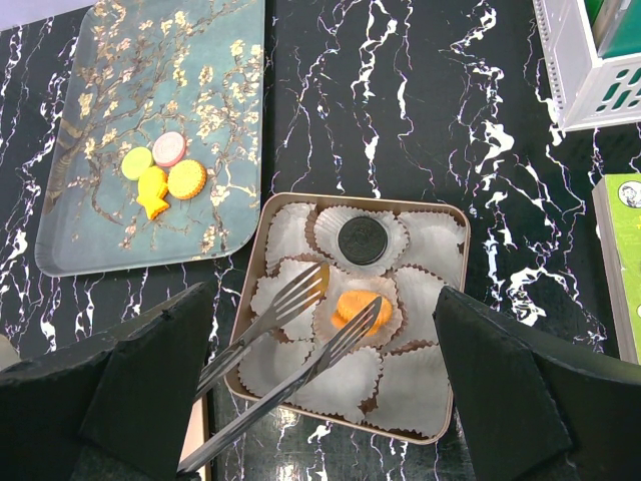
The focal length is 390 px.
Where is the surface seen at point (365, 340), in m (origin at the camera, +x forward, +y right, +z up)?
(0.339, 0.035, -0.082)

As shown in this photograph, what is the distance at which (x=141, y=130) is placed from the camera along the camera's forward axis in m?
0.509

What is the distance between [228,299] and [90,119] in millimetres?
352

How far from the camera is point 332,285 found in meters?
0.360

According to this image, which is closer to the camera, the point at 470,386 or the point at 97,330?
the point at 470,386

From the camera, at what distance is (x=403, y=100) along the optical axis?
0.424 metres

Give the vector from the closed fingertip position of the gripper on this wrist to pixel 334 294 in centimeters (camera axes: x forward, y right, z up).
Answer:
(20.8, 1.0, -2.5)

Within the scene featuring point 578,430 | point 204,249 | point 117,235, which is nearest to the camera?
point 578,430

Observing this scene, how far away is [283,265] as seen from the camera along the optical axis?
0.374 metres

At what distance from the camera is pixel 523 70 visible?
39.5 cm

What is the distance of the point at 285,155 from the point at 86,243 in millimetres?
272

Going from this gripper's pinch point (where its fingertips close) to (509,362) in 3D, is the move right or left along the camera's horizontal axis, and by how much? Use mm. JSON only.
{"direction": "right", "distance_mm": 44}

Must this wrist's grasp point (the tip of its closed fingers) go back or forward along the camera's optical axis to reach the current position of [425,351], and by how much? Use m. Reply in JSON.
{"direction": "forward", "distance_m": 0.175}

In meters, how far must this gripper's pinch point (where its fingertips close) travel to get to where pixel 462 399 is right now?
0.060

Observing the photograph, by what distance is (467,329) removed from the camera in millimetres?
115

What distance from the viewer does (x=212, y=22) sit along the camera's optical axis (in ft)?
1.756

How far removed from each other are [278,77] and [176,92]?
0.141 metres

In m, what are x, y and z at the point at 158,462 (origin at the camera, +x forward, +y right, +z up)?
(0.102, -0.044, -0.057)

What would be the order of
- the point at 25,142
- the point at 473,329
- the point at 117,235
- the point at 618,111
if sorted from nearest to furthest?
the point at 473,329 < the point at 618,111 < the point at 117,235 < the point at 25,142

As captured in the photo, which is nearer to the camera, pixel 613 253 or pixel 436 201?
pixel 613 253

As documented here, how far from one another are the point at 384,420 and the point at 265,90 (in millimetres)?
390

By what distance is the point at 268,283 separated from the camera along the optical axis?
0.370 metres

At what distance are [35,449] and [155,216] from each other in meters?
0.434

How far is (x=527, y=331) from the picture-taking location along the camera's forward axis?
9.7cm

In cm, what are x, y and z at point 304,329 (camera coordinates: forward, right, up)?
(35.2, -1.7, -7.6)

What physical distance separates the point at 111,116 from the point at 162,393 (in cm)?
54.2

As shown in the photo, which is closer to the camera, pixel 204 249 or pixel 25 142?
pixel 204 249
